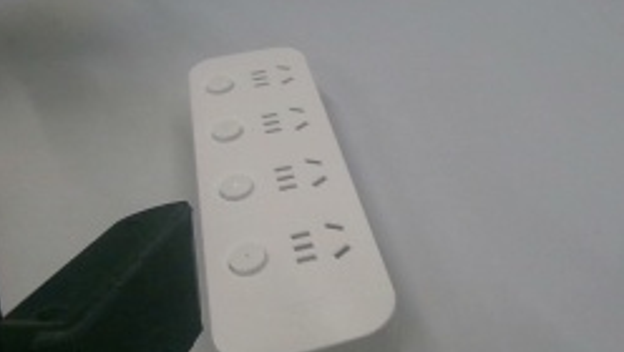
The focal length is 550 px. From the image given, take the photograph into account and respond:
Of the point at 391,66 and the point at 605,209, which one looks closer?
the point at 605,209

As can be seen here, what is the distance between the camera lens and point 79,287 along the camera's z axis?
7.1cm

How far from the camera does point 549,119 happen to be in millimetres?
316

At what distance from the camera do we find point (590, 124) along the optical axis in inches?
12.19

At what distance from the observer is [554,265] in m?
0.241

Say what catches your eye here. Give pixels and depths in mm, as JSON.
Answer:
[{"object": "power strip", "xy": [285, 204], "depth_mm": 238}]

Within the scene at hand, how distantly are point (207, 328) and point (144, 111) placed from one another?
0.171 metres

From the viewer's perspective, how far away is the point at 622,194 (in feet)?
0.880

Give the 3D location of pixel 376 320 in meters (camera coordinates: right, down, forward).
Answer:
(0.023, 0.051, 0.192)

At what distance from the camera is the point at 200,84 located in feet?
1.029

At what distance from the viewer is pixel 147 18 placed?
1.469 feet

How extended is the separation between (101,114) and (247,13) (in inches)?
5.82

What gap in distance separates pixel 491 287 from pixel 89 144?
242 mm

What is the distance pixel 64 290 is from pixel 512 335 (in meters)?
0.192

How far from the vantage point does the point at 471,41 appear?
38.8 cm

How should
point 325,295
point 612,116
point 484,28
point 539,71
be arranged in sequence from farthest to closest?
point 484,28, point 539,71, point 612,116, point 325,295

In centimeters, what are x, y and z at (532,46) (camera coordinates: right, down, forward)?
(15.6, -9.2, 37.6)
